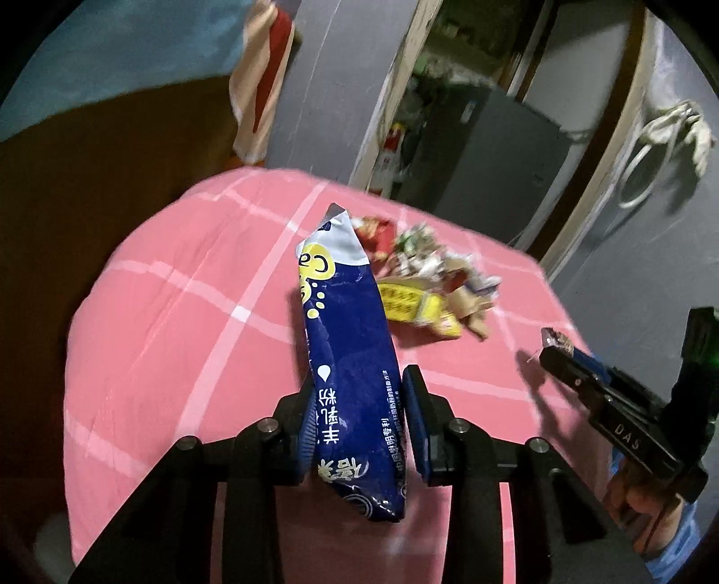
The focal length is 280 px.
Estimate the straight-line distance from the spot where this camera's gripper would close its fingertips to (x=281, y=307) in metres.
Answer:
0.066

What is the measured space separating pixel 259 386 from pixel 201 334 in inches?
1.60

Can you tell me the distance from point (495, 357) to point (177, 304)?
22.2 cm

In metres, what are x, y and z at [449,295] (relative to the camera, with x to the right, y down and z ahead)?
(0.068, -0.005, 0.208)

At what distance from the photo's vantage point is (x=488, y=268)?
31.3 cm

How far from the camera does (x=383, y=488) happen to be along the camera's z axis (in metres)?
0.078

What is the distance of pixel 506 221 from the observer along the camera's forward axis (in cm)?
107.7

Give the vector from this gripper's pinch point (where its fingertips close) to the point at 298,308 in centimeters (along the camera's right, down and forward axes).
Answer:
(-3.8, -3.1, 3.6)

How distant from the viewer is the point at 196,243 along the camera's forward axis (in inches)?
6.14

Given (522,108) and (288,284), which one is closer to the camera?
(288,284)

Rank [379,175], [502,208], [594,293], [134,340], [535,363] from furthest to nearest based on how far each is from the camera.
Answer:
[379,175] > [502,208] > [594,293] > [535,363] > [134,340]

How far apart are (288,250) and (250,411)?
0.406ft

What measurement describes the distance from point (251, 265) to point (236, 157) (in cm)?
29.1

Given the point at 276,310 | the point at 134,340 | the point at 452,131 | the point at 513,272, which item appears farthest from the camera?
the point at 452,131

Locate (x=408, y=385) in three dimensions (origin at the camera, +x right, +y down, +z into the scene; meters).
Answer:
(0.018, 0.032, 0.102)

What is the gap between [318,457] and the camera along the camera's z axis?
0.086 meters

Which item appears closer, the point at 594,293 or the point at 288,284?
the point at 288,284

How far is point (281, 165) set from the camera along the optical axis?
0.582m

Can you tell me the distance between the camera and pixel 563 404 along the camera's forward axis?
7.01 inches

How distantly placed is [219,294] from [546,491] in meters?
0.171

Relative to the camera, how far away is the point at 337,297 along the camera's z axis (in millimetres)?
125

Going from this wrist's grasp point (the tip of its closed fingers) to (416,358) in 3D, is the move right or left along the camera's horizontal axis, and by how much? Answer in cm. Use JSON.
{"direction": "right", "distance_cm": 3.5}

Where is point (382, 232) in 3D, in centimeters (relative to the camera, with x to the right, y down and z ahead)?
(1.8, -6.0, 23.4)

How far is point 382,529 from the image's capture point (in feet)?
0.299

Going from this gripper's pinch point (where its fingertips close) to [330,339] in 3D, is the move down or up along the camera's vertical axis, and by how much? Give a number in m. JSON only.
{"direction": "up", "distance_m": 0.020}

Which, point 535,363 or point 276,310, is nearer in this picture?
point 276,310

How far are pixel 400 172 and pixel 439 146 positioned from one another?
421 mm
